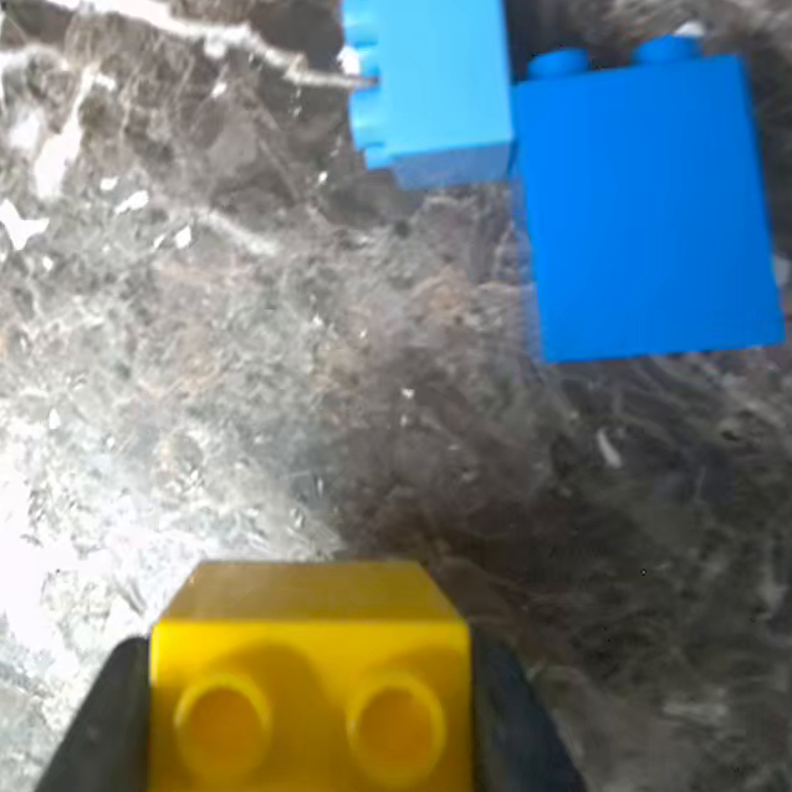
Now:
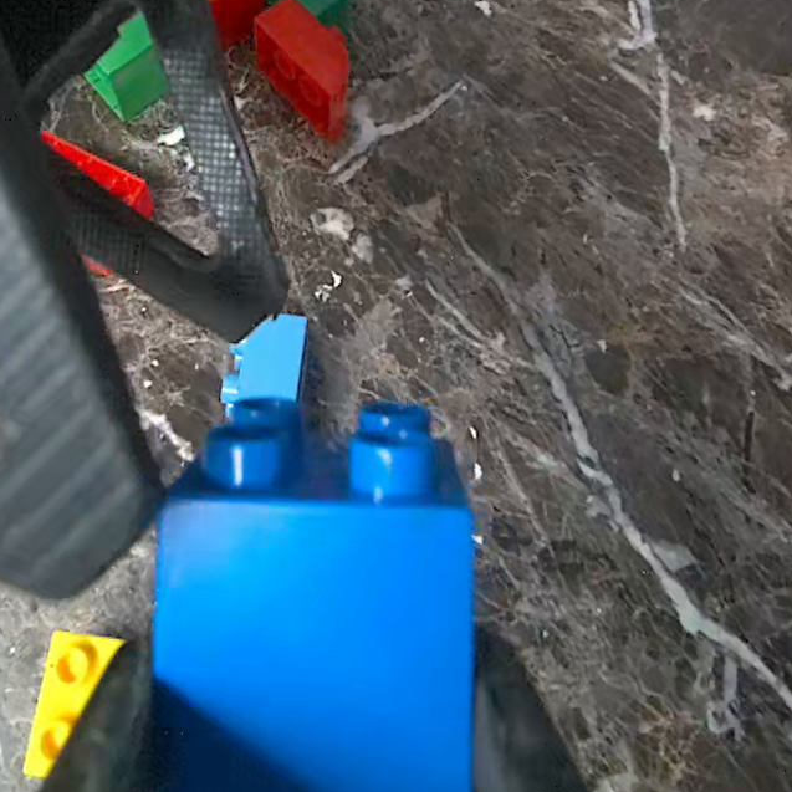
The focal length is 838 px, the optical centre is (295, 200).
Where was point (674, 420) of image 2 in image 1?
out of view
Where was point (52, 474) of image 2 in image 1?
moved
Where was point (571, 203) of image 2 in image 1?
out of view
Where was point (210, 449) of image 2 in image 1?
moved
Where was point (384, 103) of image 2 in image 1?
out of view
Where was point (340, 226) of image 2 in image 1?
out of view
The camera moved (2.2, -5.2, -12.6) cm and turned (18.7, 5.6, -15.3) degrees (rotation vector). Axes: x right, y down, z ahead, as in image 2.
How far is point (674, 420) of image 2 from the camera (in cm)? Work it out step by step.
Match in image 1: out of view, so can't triangulate
Estimated depth ~ 29.1 cm
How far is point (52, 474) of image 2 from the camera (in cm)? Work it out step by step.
Match in image 1: it moved, so can't triangulate
Estimated depth ~ 7.4 cm
